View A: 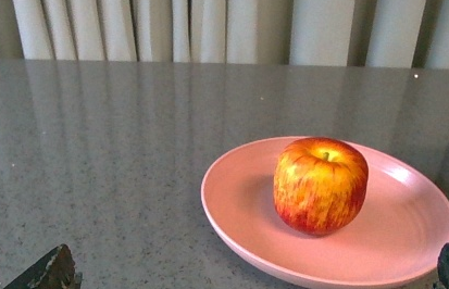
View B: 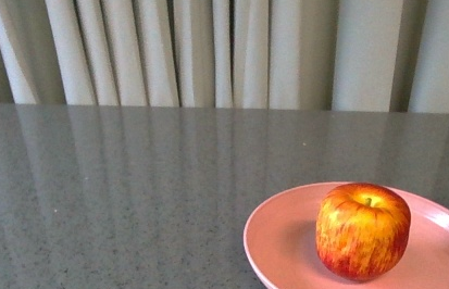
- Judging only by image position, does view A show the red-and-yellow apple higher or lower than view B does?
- Higher
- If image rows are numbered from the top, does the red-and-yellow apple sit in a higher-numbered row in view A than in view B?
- No
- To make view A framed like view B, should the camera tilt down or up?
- Up
